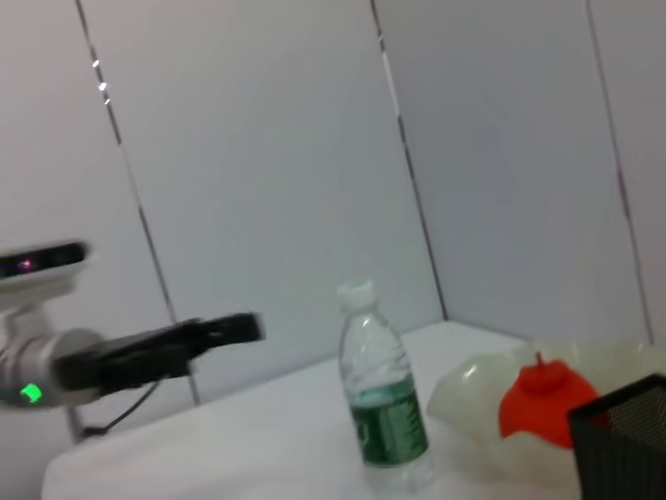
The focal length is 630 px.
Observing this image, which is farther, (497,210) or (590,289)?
(497,210)

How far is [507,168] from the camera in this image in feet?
2.476

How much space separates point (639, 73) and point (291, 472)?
1.577 ft

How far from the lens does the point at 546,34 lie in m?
0.640

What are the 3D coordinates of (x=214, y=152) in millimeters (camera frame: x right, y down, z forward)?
(-170, -135, 861)

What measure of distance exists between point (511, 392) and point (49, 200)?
59.6 centimetres

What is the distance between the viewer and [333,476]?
1.902 ft

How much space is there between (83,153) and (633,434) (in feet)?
2.282

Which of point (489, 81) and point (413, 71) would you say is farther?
point (413, 71)

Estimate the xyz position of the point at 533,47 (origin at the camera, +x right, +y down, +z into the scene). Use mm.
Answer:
(201, -212, 662)

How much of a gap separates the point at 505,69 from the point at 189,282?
486 mm

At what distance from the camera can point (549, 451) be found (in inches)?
17.45

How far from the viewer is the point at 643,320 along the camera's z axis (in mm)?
625

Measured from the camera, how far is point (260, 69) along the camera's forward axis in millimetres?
876

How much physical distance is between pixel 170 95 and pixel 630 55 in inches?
21.82

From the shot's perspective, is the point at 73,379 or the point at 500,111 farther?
the point at 500,111

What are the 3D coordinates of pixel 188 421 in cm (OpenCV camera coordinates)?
(-19.4, 21.8, 81.5)

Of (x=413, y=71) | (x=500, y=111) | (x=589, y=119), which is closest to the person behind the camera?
(x=589, y=119)

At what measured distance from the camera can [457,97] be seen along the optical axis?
0.807 metres

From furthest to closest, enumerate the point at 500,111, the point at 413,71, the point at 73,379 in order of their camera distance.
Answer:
the point at 413,71 → the point at 500,111 → the point at 73,379

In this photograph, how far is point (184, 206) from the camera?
853 millimetres

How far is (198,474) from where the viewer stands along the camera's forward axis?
0.650m

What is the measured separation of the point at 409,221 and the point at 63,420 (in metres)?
0.550
